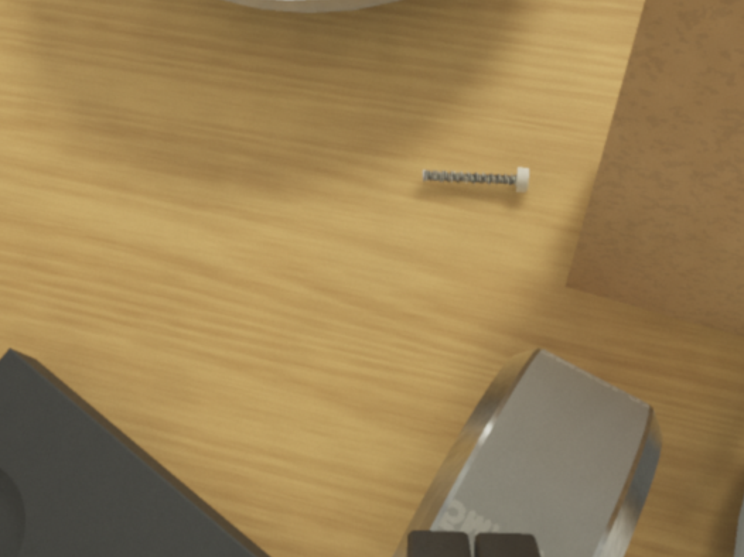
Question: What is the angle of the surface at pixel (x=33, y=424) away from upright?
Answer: 90°

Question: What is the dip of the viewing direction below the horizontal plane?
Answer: 70°

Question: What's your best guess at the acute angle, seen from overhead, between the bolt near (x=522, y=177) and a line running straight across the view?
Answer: 6°

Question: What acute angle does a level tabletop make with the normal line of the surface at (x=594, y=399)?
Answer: 38°

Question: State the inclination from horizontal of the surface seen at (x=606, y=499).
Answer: 24°

